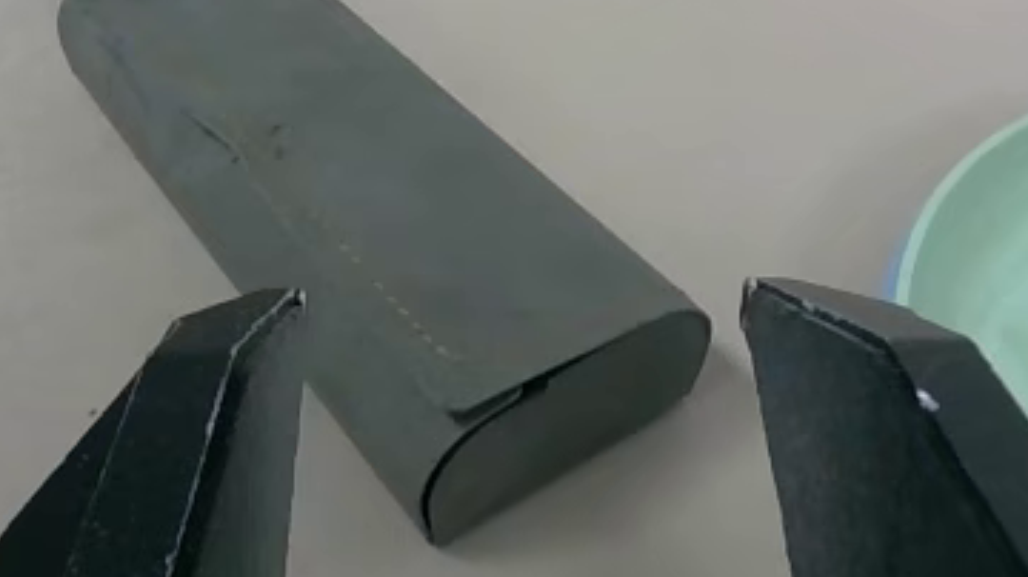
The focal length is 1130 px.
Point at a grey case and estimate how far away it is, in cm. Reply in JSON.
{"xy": [495, 341], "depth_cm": 16.4}
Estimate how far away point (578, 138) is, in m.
0.241
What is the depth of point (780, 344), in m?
0.097
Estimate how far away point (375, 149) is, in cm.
20.1
